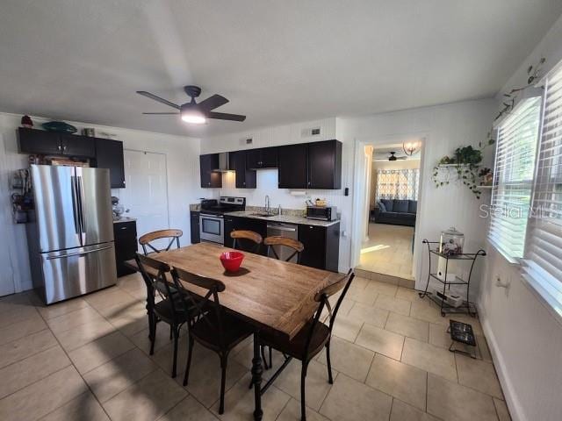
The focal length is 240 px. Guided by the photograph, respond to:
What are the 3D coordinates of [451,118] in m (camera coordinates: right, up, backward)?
(2.16, 1.16, -2.97)

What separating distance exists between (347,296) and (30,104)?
15.4ft

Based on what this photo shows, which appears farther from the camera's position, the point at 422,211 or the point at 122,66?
the point at 422,211

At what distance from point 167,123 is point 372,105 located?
10.5 feet

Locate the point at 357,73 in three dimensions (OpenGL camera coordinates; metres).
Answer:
(0.70, 1.26, -2.15)

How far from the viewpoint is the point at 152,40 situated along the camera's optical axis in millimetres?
1657

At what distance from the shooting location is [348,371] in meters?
1.92

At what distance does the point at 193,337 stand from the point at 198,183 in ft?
14.1

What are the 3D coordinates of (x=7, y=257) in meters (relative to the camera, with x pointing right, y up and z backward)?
(-3.81, -0.65, -3.27)

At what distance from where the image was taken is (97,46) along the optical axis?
173 cm

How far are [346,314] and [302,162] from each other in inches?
93.2

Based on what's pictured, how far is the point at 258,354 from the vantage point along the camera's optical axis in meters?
1.50

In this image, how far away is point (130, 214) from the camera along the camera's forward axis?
14.6 feet

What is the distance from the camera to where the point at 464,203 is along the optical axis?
2.98 metres

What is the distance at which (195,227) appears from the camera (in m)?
5.33

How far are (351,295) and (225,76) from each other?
2.99 meters

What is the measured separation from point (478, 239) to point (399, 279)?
1.11m

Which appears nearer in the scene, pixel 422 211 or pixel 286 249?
pixel 422 211

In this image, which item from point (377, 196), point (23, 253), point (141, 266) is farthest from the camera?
point (377, 196)

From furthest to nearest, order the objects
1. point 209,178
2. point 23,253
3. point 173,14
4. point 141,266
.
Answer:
point 209,178
point 23,253
point 141,266
point 173,14

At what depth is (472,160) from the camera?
9.25ft

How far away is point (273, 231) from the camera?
397 cm
